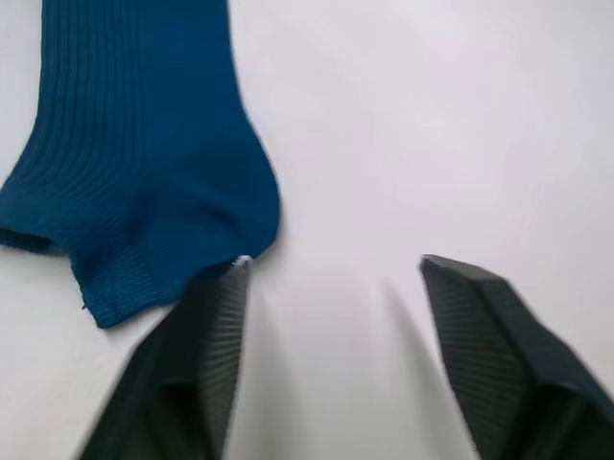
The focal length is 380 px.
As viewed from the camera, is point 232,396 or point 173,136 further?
point 173,136

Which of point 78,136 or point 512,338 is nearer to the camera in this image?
point 512,338

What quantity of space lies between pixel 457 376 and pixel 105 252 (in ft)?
0.337

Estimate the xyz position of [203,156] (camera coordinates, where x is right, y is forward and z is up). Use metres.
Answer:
(-0.039, 0.143, 0.028)

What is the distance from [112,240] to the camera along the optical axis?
0.116 metres

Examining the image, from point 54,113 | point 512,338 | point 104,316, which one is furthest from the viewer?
point 54,113

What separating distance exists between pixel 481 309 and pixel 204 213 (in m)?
0.095

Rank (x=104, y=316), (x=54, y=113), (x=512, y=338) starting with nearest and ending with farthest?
1. (x=512, y=338)
2. (x=104, y=316)
3. (x=54, y=113)

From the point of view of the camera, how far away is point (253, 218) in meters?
0.137

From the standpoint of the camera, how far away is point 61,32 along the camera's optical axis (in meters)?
0.151

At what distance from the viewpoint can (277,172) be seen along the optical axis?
0.500 ft

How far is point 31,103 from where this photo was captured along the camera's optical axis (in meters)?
0.142

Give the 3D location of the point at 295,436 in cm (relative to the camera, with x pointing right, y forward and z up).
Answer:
(-0.3, 11.3, -6.3)

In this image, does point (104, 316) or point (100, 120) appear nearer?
point (104, 316)

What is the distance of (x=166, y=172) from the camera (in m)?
0.135

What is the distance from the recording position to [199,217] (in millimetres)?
132

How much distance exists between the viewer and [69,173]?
0.125 m

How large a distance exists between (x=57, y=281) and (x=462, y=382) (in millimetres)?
114

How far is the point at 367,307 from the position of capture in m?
0.139

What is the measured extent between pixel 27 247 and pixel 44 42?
8.9 centimetres

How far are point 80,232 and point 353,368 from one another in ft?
0.318

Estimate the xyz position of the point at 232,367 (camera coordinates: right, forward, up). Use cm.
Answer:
(-1.6, 8.2, -3.0)

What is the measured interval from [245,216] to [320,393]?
66 mm
